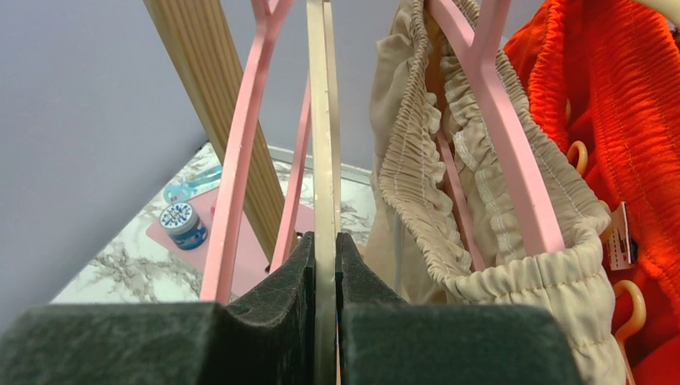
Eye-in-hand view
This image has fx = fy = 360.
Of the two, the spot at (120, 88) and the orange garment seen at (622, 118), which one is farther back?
the spot at (120, 88)
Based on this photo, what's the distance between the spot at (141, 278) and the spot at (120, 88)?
about 0.376 m
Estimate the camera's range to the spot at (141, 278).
about 0.662 m
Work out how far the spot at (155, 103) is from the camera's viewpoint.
about 0.796 m
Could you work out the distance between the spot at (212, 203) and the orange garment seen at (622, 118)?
about 0.713 m
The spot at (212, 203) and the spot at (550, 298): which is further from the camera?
the spot at (212, 203)
